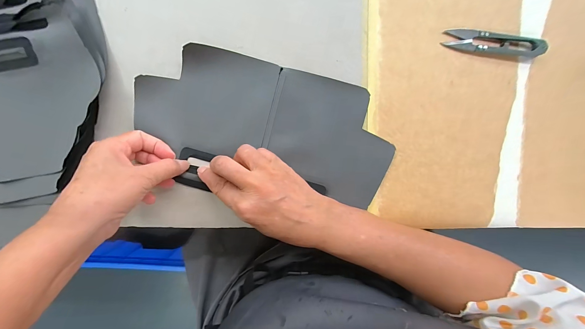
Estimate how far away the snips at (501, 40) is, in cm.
27.1
